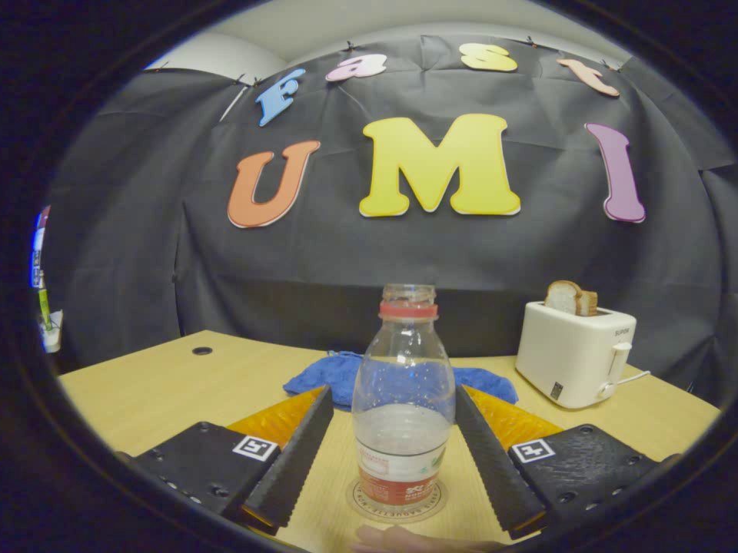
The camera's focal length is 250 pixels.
which of the spot at pixel [533, 234] and the spot at pixel [294, 117] does the camera see from farther away the spot at pixel [294, 117]
For this image, determine the depth of the spot at pixel [354, 197]. Use millimeters. 565 millimetres
What's the depth of the spot at pixel [243, 332] in this frame in millimeters? 702 millimetres
How far back from the lens is the spot at pixel [217, 279] in millimeters? 732 millimetres
So how far away from us is the spot at pixel [252, 279] in this picture in millimeters? 667 millimetres
Depth of the spot at pixel [201, 342] from the viewer in millimeters? 566 millimetres
Could you tell me how far apart the spot at pixel [217, 279] and the spot at pixel [294, 117] really are in millimeters? 697 millimetres
